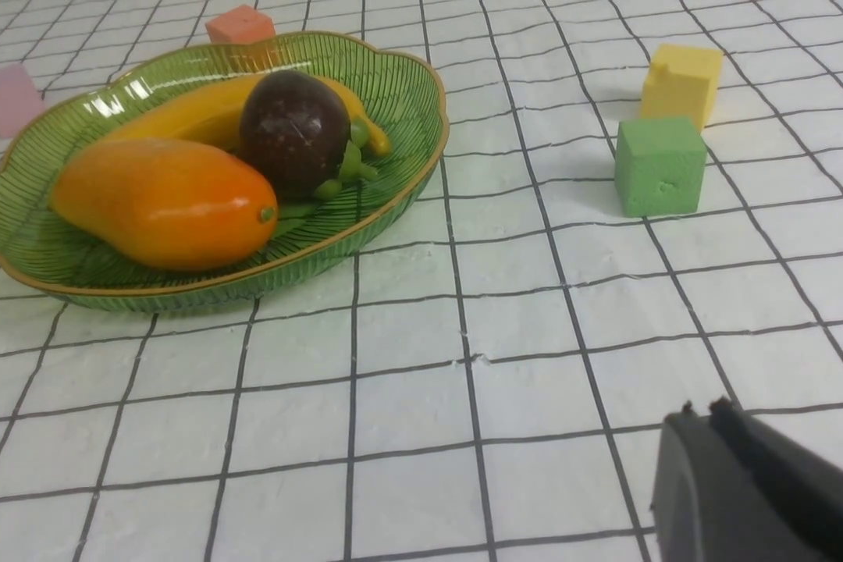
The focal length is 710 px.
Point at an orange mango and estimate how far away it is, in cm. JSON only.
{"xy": [165, 200], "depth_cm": 30.5}
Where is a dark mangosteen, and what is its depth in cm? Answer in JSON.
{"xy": [293, 132], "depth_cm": 34.9}
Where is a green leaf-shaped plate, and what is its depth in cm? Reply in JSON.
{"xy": [16, 234], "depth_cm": 36.2}
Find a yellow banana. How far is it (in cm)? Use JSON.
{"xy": [180, 115], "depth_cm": 38.8}
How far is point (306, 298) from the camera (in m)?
0.328
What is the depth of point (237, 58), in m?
0.460
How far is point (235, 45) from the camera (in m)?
0.459
